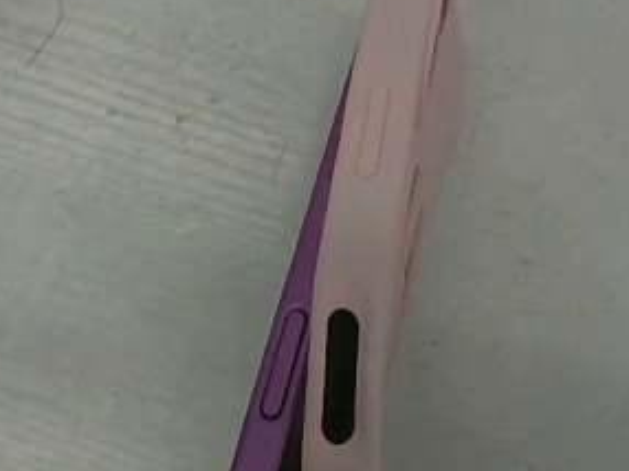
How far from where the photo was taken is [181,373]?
0.218 m

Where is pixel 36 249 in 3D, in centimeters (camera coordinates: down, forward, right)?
(0.3, 21.1, -6.7)

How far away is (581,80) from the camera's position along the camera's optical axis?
21.7 cm

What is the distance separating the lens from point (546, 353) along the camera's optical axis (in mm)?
226

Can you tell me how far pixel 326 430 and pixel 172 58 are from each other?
12.3 centimetres

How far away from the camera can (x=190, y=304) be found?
21.6 cm

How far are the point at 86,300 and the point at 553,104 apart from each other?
126mm

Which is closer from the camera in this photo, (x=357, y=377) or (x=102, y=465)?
(x=357, y=377)

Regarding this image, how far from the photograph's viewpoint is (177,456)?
0.220 metres

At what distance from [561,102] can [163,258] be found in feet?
0.353

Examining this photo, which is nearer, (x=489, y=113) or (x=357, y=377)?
(x=357, y=377)

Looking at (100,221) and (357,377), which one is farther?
(100,221)

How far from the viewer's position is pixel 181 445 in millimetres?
220

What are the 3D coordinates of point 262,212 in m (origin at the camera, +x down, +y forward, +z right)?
(-0.006, 0.215, -0.013)

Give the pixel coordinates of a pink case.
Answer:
(394, 179)

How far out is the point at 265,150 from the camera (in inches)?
8.37

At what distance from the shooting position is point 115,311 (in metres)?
0.214

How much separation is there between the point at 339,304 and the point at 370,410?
0.014 metres
